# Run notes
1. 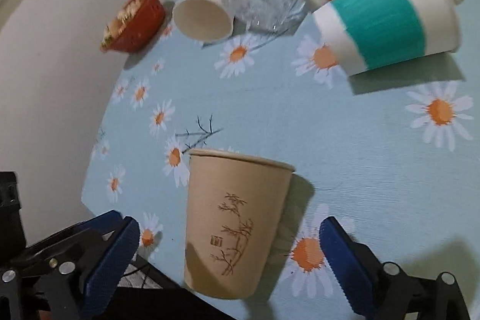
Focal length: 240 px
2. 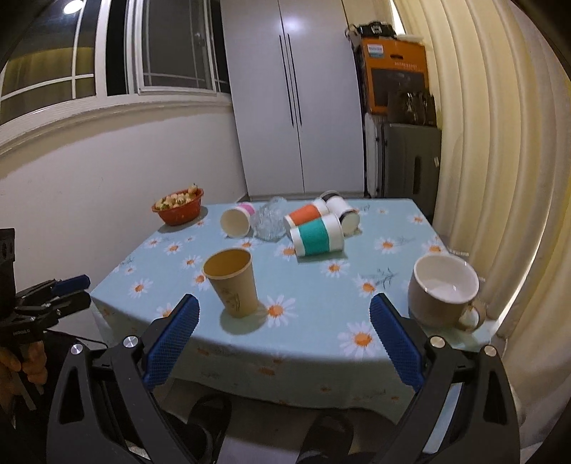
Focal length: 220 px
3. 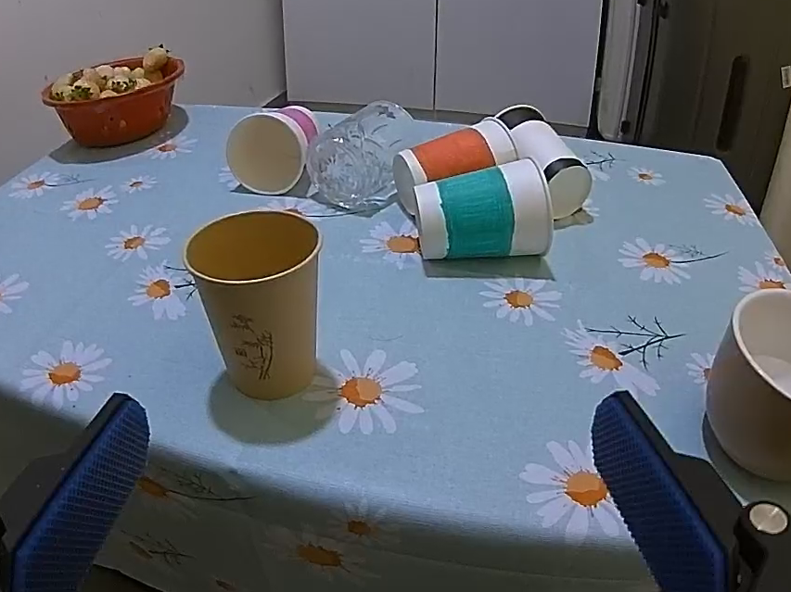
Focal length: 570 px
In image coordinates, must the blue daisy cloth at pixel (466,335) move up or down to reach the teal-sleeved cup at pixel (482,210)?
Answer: up
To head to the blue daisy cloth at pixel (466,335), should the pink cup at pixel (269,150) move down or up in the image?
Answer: down
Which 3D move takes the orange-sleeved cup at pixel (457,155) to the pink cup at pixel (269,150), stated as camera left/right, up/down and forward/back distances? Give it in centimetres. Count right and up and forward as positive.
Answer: -15.9, 1.2, 4.7
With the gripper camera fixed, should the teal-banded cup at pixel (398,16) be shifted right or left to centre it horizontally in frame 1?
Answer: left
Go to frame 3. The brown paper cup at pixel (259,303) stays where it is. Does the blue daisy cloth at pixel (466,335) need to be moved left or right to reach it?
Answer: left
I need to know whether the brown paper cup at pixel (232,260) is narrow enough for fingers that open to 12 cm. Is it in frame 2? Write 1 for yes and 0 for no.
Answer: 1
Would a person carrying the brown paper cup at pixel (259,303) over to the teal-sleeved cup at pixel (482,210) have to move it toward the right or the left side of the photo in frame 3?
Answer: right
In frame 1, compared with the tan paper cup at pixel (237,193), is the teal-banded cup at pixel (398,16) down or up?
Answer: up
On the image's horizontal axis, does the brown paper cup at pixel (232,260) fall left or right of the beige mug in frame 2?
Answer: left
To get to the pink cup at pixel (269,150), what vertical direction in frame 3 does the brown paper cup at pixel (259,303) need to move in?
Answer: up
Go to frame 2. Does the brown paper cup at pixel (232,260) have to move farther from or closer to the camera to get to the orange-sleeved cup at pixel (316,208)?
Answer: farther
